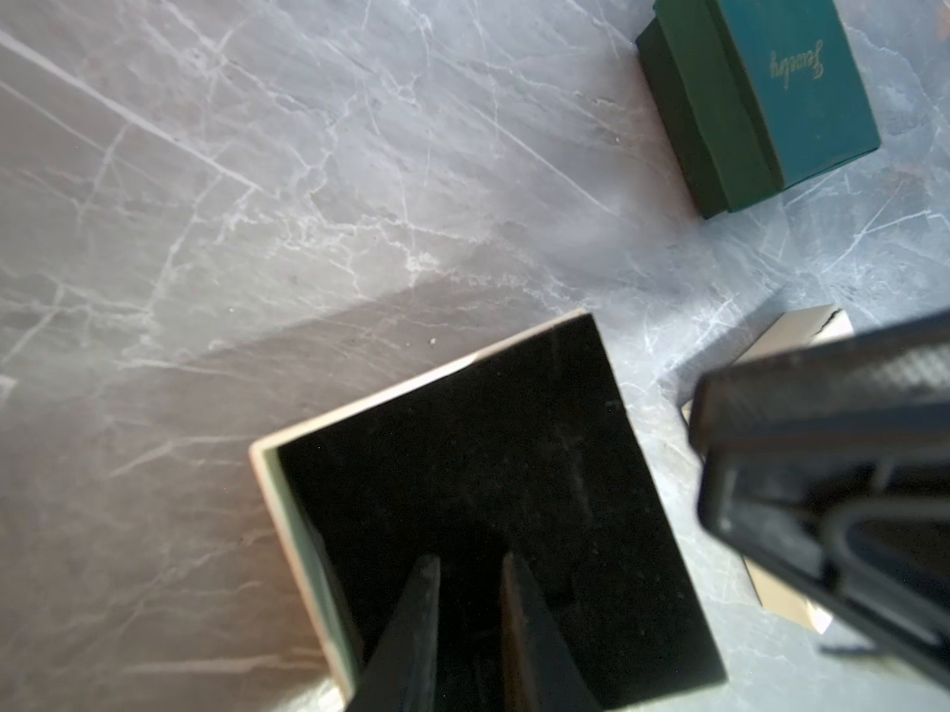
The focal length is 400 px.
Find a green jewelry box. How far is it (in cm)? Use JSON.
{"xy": [790, 93], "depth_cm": 15.4}
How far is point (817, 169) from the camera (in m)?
0.156
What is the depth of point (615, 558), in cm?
9.7
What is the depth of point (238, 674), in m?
0.099
